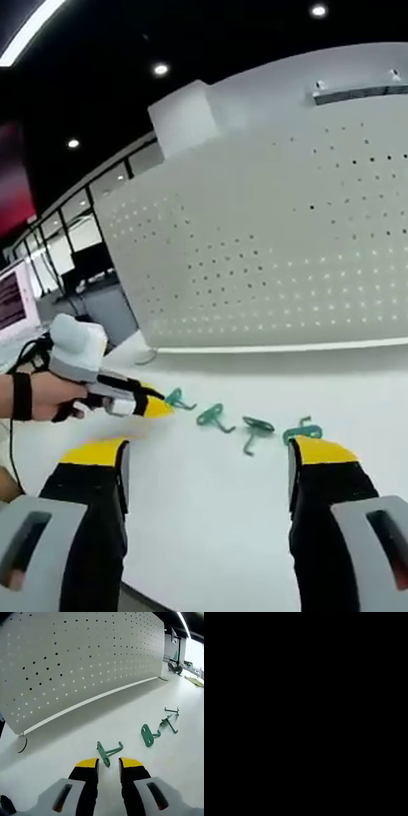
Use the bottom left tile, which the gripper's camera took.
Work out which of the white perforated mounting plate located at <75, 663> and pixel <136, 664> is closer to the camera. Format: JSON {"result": "white perforated mounting plate located at <75, 663>"}
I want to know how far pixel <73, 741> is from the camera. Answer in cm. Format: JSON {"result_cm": 16.5}
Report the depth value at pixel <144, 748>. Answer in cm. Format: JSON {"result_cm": 13.9}
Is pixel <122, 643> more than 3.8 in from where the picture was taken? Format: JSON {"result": true}
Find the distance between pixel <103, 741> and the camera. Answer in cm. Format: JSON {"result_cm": 16.0}
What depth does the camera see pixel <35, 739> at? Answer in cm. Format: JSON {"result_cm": 17.1}
